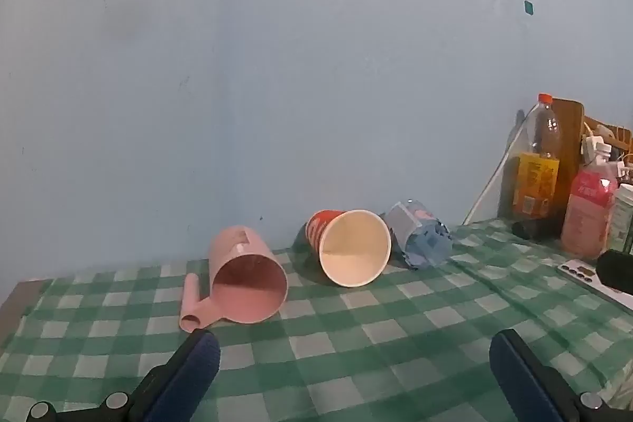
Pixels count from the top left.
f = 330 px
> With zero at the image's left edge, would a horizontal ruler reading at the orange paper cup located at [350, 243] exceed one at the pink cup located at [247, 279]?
Yes
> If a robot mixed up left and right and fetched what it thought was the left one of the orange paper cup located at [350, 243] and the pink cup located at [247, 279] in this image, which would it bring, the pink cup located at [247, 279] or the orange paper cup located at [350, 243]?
The orange paper cup
